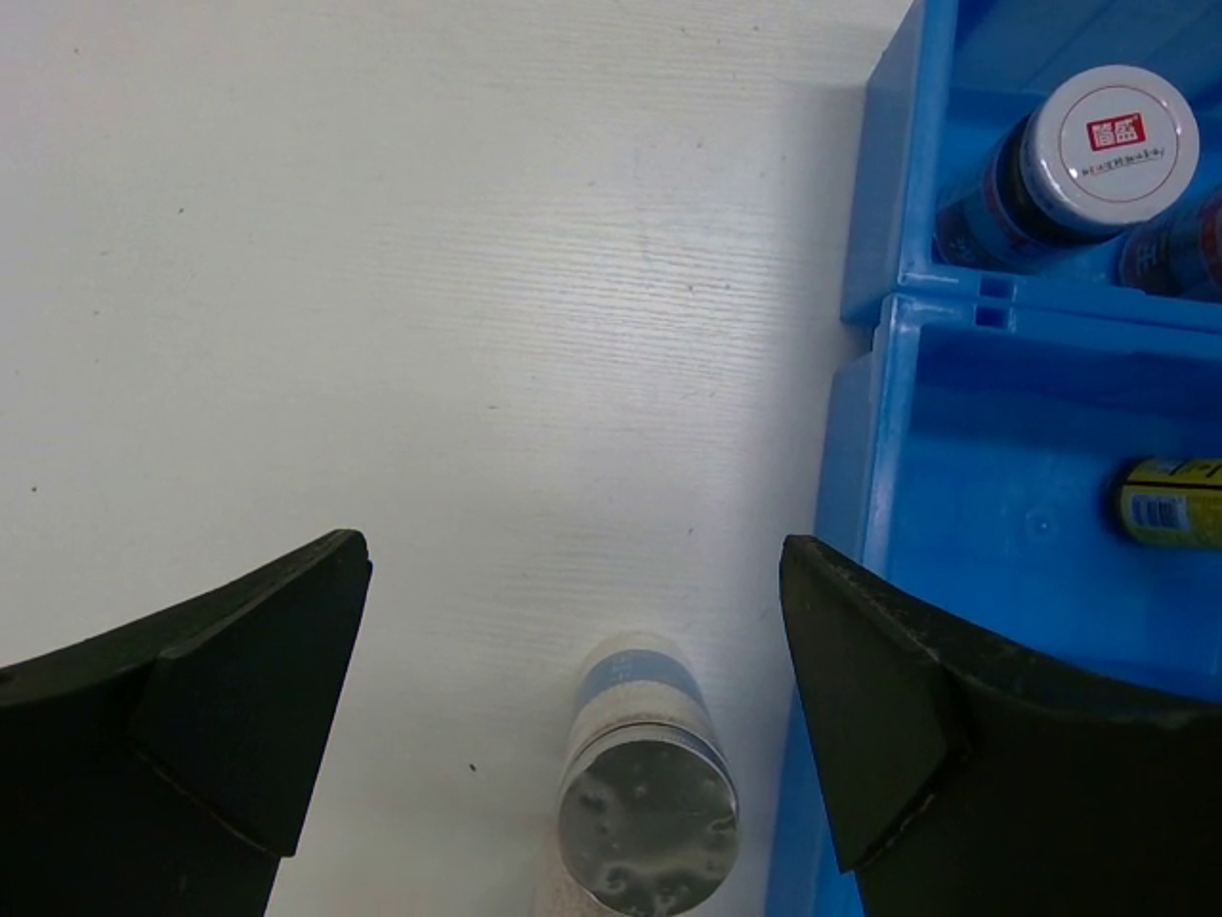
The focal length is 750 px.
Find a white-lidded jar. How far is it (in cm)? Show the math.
Location: (1104, 153)
Edge pixels: (1016, 126), (1116, 236)
Size in pixels = √((1116 − 1016)² + (236 − 126)²) = 149 px
Real size ≈ 5.7 cm
Distance = focal length × real size / size in pixels = 750 × 5.7 / 149 = 28.7 cm
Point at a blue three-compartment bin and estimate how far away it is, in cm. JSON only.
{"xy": [1003, 392], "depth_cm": 36.7}
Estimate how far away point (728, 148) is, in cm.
37.8
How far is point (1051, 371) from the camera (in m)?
0.308
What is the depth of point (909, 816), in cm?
8.7
